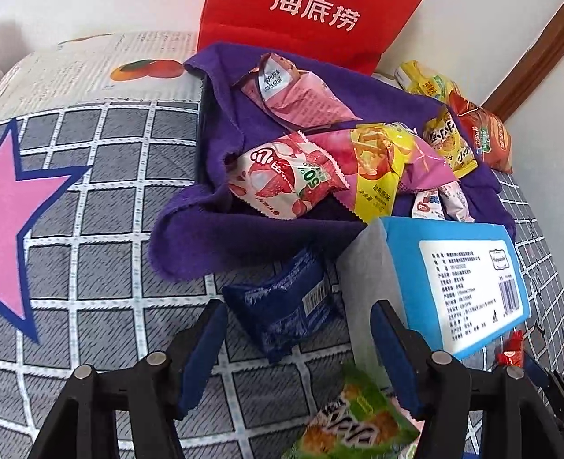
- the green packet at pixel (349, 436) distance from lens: 90mm
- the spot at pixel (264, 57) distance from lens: 168mm
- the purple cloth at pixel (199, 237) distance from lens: 129mm
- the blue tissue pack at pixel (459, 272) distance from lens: 129mm
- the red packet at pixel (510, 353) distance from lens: 170mm
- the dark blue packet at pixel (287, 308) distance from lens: 126mm
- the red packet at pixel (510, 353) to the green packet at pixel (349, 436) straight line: 210mm
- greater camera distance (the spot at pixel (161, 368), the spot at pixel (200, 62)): the spot at pixel (200, 62)
